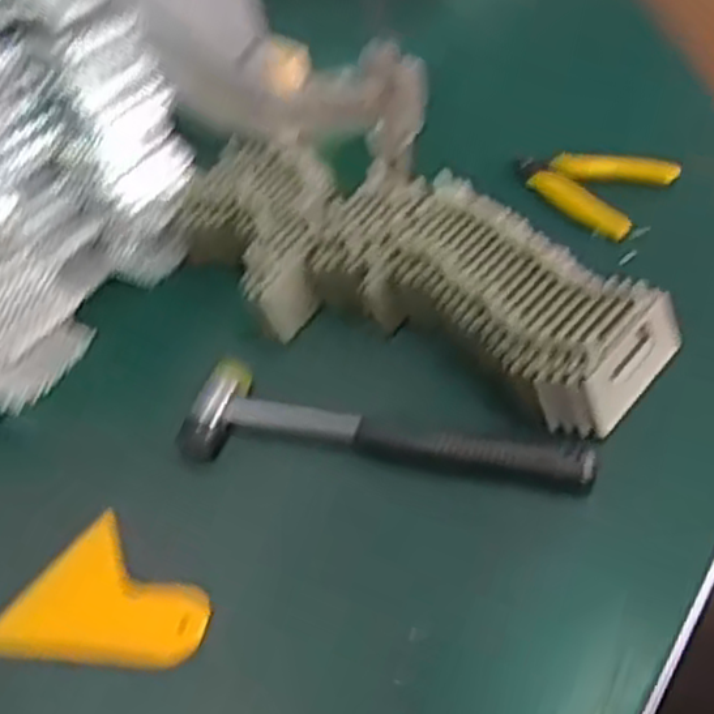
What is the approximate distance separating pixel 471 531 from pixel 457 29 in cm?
48.7

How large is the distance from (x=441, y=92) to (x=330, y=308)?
446 mm

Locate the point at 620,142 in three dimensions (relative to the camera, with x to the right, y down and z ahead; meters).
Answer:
(0.260, -0.211, 0.960)

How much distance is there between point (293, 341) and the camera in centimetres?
65.0

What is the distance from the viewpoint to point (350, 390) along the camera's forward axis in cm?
64.0

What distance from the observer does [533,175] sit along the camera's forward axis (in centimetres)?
73.2

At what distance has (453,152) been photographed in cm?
105.4

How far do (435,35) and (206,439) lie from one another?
55.1cm

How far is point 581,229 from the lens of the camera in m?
0.68

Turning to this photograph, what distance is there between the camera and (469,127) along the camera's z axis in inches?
40.28

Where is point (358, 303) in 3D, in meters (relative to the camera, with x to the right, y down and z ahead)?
(0.001, -0.034, 0.626)

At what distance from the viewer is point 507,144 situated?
102.2 cm

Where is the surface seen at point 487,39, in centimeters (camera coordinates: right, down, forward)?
(12.5, -30.1, 94.0)

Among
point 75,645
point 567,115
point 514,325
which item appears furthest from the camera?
point 567,115

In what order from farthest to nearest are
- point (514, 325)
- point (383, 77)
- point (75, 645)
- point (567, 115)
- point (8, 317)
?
point (567, 115) → point (8, 317) → point (514, 325) → point (75, 645) → point (383, 77)

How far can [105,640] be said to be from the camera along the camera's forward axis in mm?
499

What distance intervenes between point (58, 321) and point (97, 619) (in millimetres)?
215

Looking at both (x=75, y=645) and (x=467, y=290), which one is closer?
(x=75, y=645)

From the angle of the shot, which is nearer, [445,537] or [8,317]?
[8,317]

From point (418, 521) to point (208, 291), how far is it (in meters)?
0.23

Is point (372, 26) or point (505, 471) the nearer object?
point (505, 471)

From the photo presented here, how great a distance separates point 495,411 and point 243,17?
0.33 meters

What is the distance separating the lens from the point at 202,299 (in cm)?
69.3
